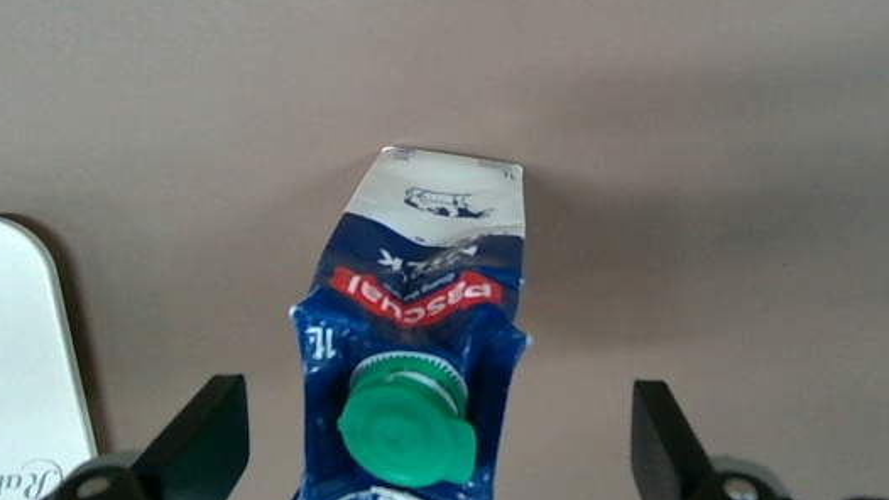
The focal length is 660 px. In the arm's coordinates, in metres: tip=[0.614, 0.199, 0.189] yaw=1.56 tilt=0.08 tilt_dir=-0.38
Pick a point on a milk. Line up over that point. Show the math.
Milk: pixel (409, 325)
Going straight down, the gripper lands at: (446, 395)
Gap right in the image ≈ -0.011 m
Gap up in the image ≈ 0.011 m
Image right, in the arm's axes = (cos(yaw), sin(yaw)) = (cos(1.56), sin(1.56)) = (0.011, 1.000)
Image up, in the arm's axes = (-sin(yaw), cos(yaw)) = (-1.000, 0.011)
Move = gap right · image right + gap up · image up = -0.011 · (0.011, 1.000) + 0.011 · (-1.000, 0.011) = (-0.011, -0.011) m
Target = tip + move = (0.614, 0.199) + (-0.011, -0.011) = (0.603, 0.188) m
Distance to move = √((-0.011)² + (-0.011)²) = 0.016 m
Lined up before the move (within 0.02 m)? 0.016 < 0.02, so yes
